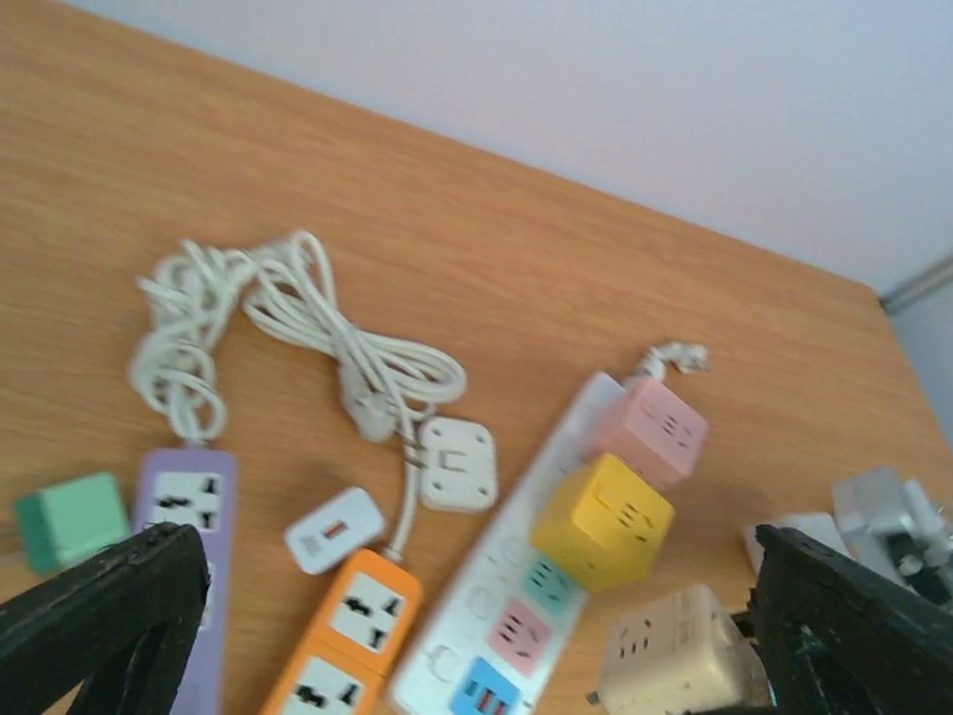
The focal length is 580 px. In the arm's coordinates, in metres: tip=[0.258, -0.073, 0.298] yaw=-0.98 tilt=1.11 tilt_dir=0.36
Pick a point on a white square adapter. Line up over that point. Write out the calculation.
White square adapter: pixel (346, 522)
Spot straight below the gripper: (258, 690)
Error right in the picture ≈ 0.023 m
Error up in the picture ≈ 0.080 m
Picture right, in the arm's axes = (cos(yaw), sin(yaw)) = (cos(-0.98), sin(-0.98)) = (0.557, -0.830)
Picture up, in the arm's axes = (-sin(yaw), cos(yaw)) = (0.830, 0.557)
Move = error right · picture right + error up · picture up = 0.023 · (0.557, -0.830) + 0.080 · (0.830, 0.557) = (0.079, 0.025) m
New position = tip + move = (0.258, -0.073) + (0.079, 0.025) = (0.337, -0.048) m
Distance to move = √(0.079² + 0.025²) = 0.083 m
Lined up before the move (within 0.02 m)? 0.083 ≥ 0.02, so no
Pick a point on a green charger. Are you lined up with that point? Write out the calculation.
Green charger: pixel (70, 520)
Spot straight below the gripper: (258, 690)
Error right in the picture ≈ -0.112 m
Error up in the picture ≈ 0.069 m
Picture right, in the arm's axes = (cos(yaw), sin(yaw)) = (cos(-0.98), sin(-0.98)) = (0.557, -0.830)
Picture up, in the arm's axes = (-sin(yaw), cos(yaw)) = (0.830, 0.557)
Move = error right · picture right + error up · picture up = -0.112 · (0.557, -0.830) + 0.069 · (0.830, 0.557) = (-0.005, 0.131) m
New position = tip + move = (0.258, -0.073) + (-0.005, 0.131) = (0.253, 0.058) m
Distance to move = √((-0.005)² + 0.131²) = 0.131 m
Lined up (within 0.02 m)? 0.131 ≥ 0.02, so no
